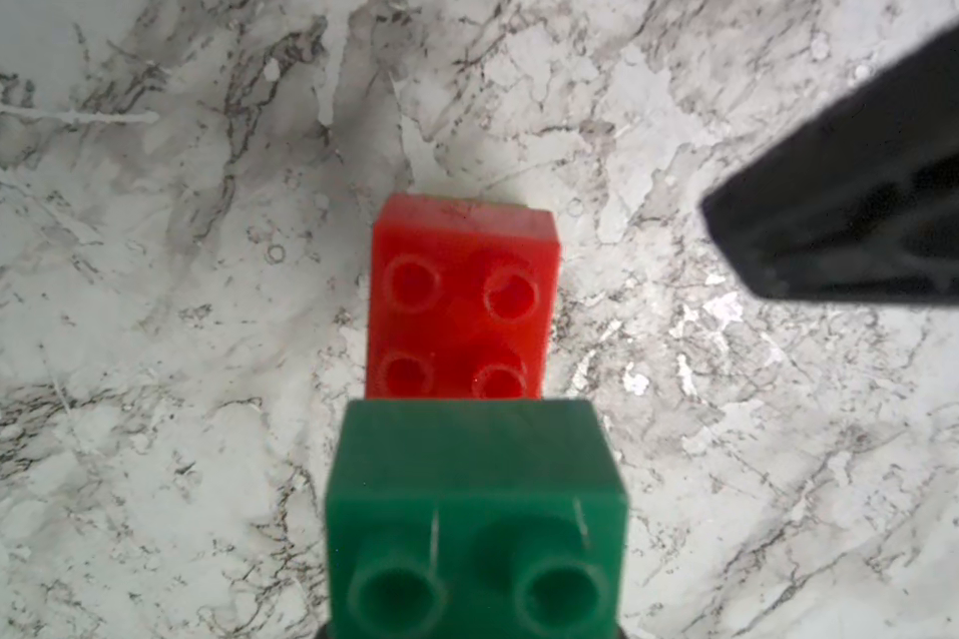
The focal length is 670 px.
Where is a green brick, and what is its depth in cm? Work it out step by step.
Position in the image: (473, 508)
Endpoints: (331, 630), (615, 630)
Size in the image = 615 − 331 = 284 px
Real size ≈ 3.0 cm
Distance = focal length × real size ÷ size in the image = 670 × 3.0 ÷ 284 = 7.1 cm
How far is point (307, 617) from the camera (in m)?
0.24
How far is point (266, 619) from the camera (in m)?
0.24
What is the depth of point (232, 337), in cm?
19.7
